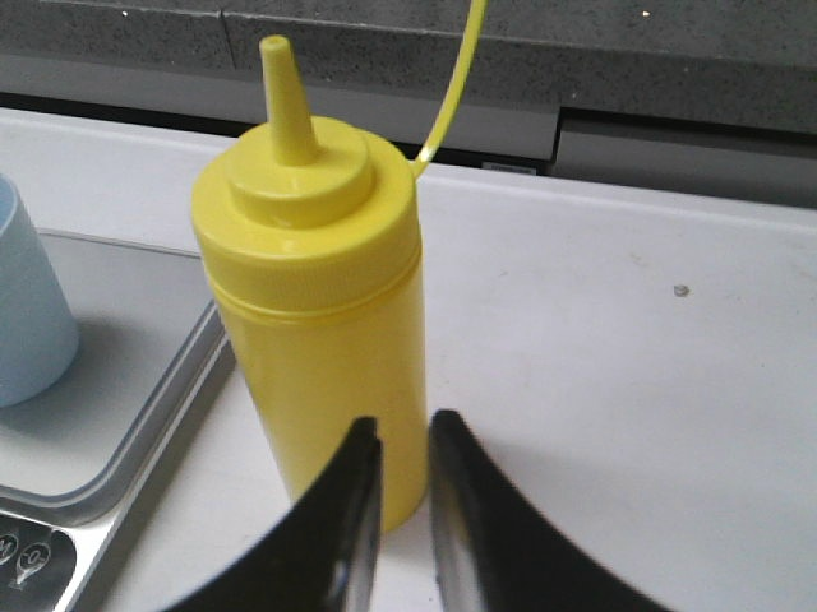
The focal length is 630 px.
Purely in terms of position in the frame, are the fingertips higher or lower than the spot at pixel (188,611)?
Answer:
higher
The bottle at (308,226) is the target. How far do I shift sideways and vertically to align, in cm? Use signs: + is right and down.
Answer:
[-2.7, -3.2]
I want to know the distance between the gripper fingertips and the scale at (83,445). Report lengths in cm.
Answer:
20.1
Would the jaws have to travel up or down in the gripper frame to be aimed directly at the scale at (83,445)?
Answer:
down
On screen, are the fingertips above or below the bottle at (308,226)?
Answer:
below
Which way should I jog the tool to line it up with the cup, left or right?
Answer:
left
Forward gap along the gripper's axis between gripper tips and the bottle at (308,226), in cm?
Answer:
5.1
